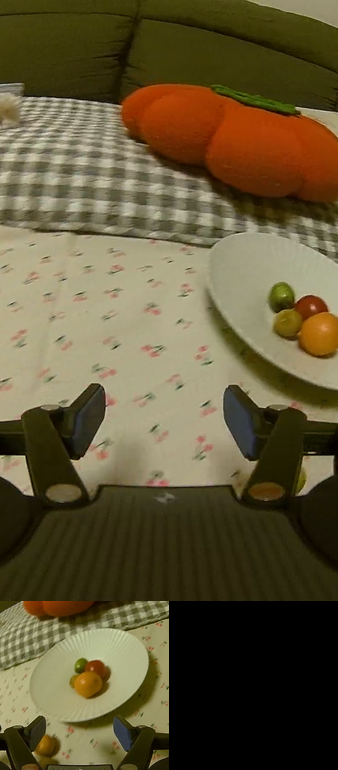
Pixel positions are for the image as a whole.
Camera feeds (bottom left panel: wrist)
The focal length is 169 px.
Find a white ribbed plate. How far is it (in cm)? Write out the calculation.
Location: (56, 703)
Endpoints: (33, 702), (145, 646)
Span in the image = sqrt((145 - 33)^2 + (702 - 646)^2) = 125 px
Physical span: about 20.7 cm
Depth = focal length * physical span / span in the image = 169 * 20.7 / 125 = 28.0 cm
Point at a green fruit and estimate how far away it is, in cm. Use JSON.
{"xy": [81, 664], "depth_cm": 30.8}
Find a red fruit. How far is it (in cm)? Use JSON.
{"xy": [96, 668], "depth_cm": 27.9}
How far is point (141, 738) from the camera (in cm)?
8.0
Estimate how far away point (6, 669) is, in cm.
47.3
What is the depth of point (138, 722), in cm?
21.8
